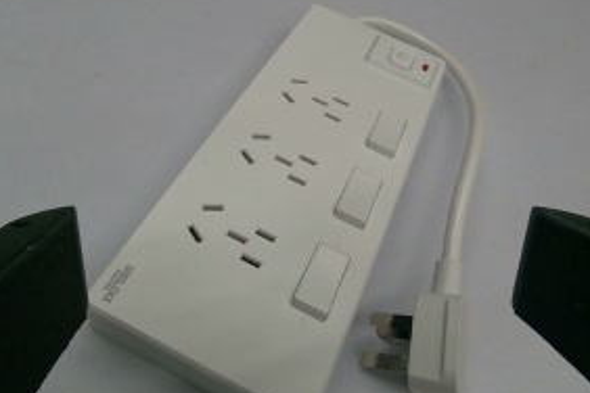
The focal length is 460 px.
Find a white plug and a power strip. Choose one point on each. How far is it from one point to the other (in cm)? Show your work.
White plug: pixel (427, 331), depth ≈ 15.8 cm
Power strip: pixel (229, 289), depth ≈ 16.2 cm
Offset across the image ≈ 7.1 cm
Depth offset = 16.2 - 15.8 = 0.4 cm
Total distance = √(offset across the image² + depth offset²) = √(7.1² + 0.4²) = 7.1 cm
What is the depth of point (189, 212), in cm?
17.6
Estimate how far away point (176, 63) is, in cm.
25.3
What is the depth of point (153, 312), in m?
0.153
